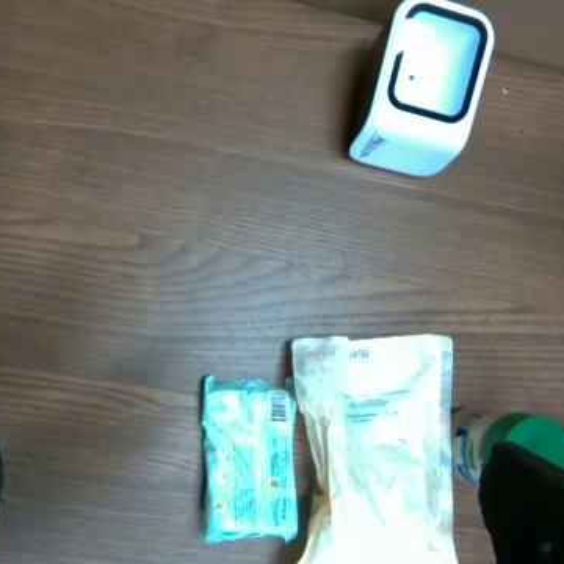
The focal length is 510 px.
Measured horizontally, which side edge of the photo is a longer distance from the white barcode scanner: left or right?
left

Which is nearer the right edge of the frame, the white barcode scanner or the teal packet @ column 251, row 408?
the white barcode scanner

